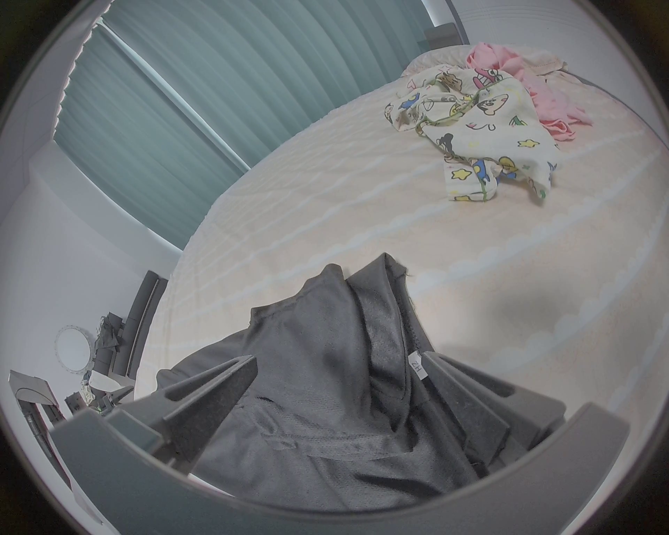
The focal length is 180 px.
**Can you estimate how far point (x=464, y=313) is from point (x=180, y=318) (centimetres)? Tell me briefly.**
62.4 cm

**From where the camera sits, does point (x=195, y=125) lie nearer than point (x=464, y=313)? (yes/no)**
no

**What's the z-distance of point (x=180, y=318) from the camera (centimetres)? Tell me briefly.**
Approximately 41.2 cm.

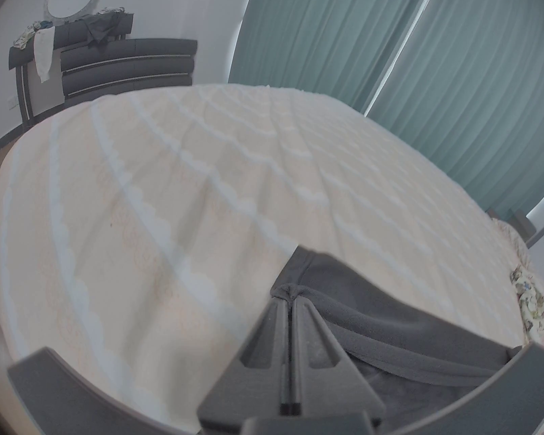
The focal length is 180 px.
**Can you estimate how far point (x=400, y=161) is from point (x=324, y=84) (centimetres)? Tell me briefly.**
121.2 cm

**From where the camera sits, does point (x=324, y=84) lie nearer than point (x=318, y=118)? (yes/no)**
no

**What's the z-distance of point (x=414, y=319) from the camera (centimetres)? Tell me briefly.**
Approximately 12.4 cm.

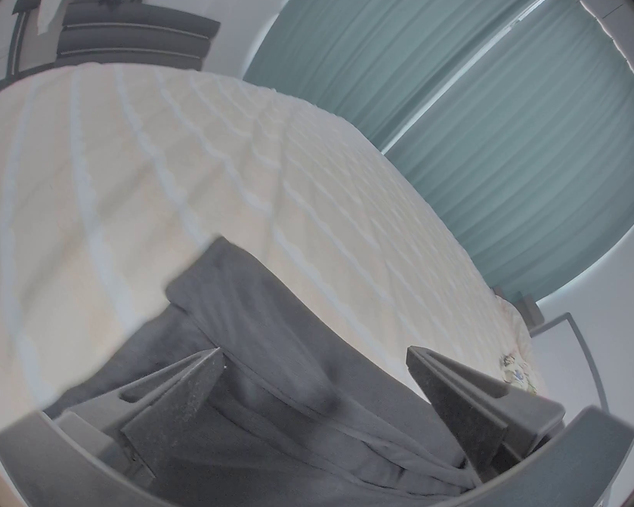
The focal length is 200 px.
**Can you estimate how far point (x=475, y=338) is from point (x=447, y=316) (centimetres)? Tell me briefly.**
16.7 cm

**From where the camera sits, does point (x=240, y=185) lie nearer than point (x=371, y=199)? (yes/no)**
yes

**What's the z-distance of point (x=275, y=178) from the camera (centimetres)? Tell me briefly.**
Approximately 25.4 cm.

